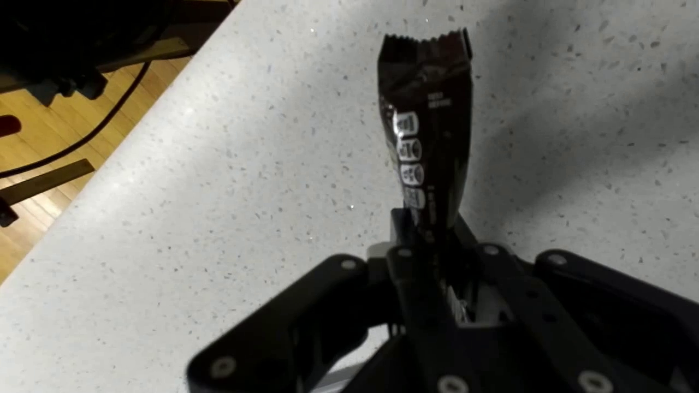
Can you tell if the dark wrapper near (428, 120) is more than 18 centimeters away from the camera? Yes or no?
no
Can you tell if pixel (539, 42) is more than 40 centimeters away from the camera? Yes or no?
no
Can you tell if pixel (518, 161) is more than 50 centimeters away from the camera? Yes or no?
no
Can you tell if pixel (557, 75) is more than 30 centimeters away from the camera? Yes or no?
no
